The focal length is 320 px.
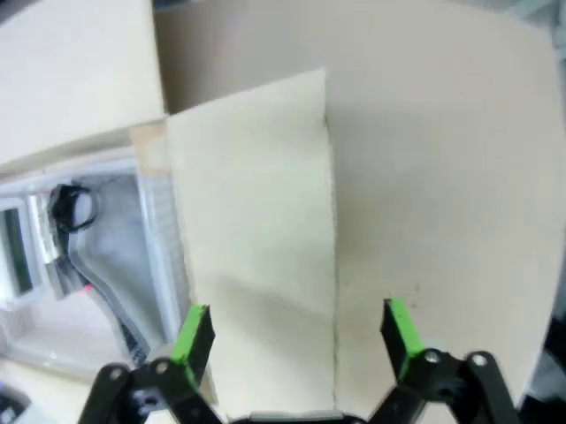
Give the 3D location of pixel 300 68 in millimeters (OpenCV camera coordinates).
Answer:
(16, -141, 275)

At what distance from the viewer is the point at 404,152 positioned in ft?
0.93

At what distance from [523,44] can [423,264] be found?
0.29m

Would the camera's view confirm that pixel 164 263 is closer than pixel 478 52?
Yes

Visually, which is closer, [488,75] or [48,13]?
[48,13]

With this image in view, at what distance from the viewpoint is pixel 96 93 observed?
0.613ft

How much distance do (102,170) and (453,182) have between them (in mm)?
364

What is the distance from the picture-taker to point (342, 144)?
0.29m

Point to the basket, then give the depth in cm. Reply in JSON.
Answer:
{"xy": [105, 266], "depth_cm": 32.3}

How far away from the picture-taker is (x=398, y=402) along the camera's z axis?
0.248 feet

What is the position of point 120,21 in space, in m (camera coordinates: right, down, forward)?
(-0.111, -0.135, 0.168)

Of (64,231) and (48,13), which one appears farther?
(64,231)

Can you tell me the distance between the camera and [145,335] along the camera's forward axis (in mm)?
336

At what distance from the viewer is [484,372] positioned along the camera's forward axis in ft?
0.26

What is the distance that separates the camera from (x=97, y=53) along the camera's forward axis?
0.17 metres

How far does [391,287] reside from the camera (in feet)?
1.02

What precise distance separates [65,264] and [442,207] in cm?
43.6

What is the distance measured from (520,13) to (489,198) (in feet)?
0.79
